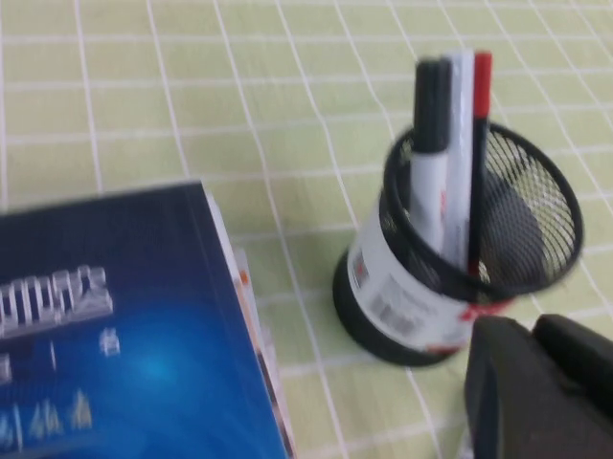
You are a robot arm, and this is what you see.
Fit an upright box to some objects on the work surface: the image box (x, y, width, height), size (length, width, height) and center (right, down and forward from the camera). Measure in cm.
- black mesh pen holder: [333, 123, 250, 242], [8.7, 8.2, 10.0], [6.7, 1.5, 29.1] cm

